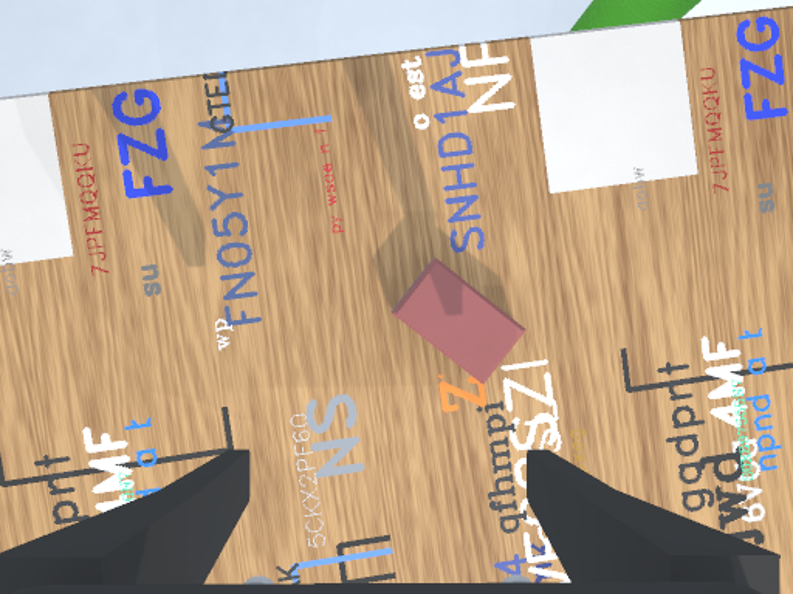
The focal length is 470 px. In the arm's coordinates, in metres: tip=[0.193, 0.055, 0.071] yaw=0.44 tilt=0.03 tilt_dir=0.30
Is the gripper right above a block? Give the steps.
Block: pixel (459, 320)
Going straight down, the gripper lands at: (385, 428)
Gap right in the picture: about 0.026 m
Gap up in the picture: about 0.043 m
Picture right, in the arm's axes = (cos(yaw), sin(yaw)) = (cos(0.44), sin(0.44)) = (0.905, 0.426)
Picture up, in the arm's axes = (-sin(yaw), cos(yaw)) = (-0.426, 0.905)
Move = gap right * picture right + gap up * picture up = 0.026 * (0.905, 0.426) + 0.043 * (-0.426, 0.905) = (0.005, 0.050) m
New position = tip + move = (0.193, 0.055) + (0.005, 0.050) = (0.198, 0.105) m
Length of the move = sqrt(0.005^2 + 0.050^2) = 0.050 m
Lined up (within 0.02 m)? 0.050 >= 0.02, so no
